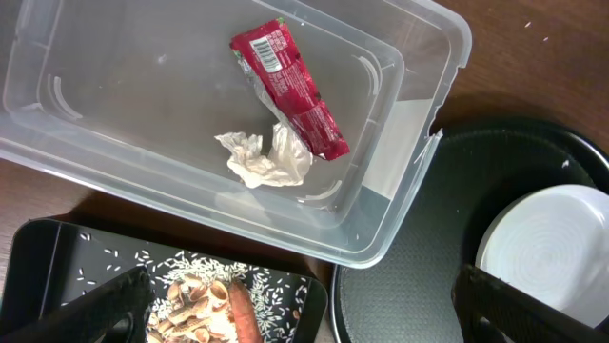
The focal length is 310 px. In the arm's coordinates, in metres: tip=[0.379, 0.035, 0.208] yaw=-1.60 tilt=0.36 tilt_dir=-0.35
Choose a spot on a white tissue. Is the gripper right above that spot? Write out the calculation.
White tissue: pixel (278, 171)
Where the gripper would land: (279, 186)
Error right in the picture ≈ -0.001 m
Error up in the picture ≈ 0.014 m
Picture right, in the arm's axes = (cos(yaw), sin(yaw)) = (cos(-1.60), sin(-1.60)) = (-0.029, -1.000)
Picture up, in the arm's axes = (-sin(yaw), cos(yaw)) = (1.000, -0.029)
Move = error right × picture right + error up × picture up = -0.001 × (-0.029, -1.000) + 0.014 × (1.000, -0.029) = (0.014, 0.001) m
New position = tip + move = (0.379, 0.035) + (0.014, 0.001) = (0.393, 0.036) m
Length of the move = √(0.014² + 0.001²) = 0.014 m
Lined up (within 0.02 m)? 0.014 < 0.02, so yes
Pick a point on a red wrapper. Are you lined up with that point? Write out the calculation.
Red wrapper: pixel (265, 46)
Where the gripper would land: (279, 186)
Error right in the picture ≈ -0.013 m
Error up in the picture ≈ 0.123 m
Picture right, in the arm's axes = (cos(yaw), sin(yaw)) = (cos(-1.60), sin(-1.60)) = (-0.029, -1.000)
Picture up, in the arm's axes = (-sin(yaw), cos(yaw)) = (1.000, -0.029)
Move = error right × picture right + error up × picture up = -0.013 × (-0.029, -1.000) + 0.123 × (1.000, -0.029) = (0.123, 0.009) m
New position = tip + move = (0.379, 0.035) + (0.123, 0.009) = (0.502, 0.044) m
Length of the move = √(0.123² + 0.009²) = 0.123 m
Lined up (within 0.02 m)? 0.123 ≥ 0.02, so no
